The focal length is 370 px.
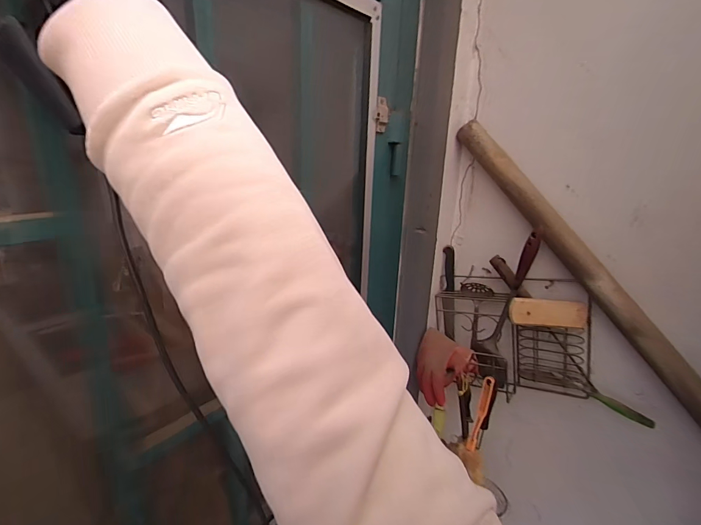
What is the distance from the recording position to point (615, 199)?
67.3 centimetres

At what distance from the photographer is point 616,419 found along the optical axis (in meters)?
0.672

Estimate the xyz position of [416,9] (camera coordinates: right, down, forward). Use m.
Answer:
(0.113, -0.432, 0.624)

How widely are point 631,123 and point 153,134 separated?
0.781 meters

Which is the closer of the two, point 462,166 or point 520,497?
point 462,166

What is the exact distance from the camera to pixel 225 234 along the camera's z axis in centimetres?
18.1

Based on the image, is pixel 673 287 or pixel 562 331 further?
pixel 562 331

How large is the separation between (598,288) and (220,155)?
689 millimetres

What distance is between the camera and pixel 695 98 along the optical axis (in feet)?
1.645

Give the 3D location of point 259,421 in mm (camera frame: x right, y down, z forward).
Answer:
(-44, 77, 177)

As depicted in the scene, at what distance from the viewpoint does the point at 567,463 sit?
2.569 feet

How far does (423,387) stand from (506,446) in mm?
311

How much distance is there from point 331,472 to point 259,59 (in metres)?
0.431

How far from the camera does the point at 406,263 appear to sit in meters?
0.778

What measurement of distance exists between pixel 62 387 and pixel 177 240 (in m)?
0.590

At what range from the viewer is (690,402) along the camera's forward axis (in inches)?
22.78

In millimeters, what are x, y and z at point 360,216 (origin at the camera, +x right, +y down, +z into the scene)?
(17, -79, 631)

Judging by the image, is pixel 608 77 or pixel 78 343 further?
pixel 608 77

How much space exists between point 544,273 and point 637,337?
17.9 centimetres

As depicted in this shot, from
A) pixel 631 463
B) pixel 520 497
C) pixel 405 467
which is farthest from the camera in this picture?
pixel 520 497

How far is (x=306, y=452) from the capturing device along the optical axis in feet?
0.546

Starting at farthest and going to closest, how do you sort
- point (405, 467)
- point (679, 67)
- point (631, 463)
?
1. point (631, 463)
2. point (679, 67)
3. point (405, 467)

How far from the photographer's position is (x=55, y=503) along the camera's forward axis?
1.847 ft
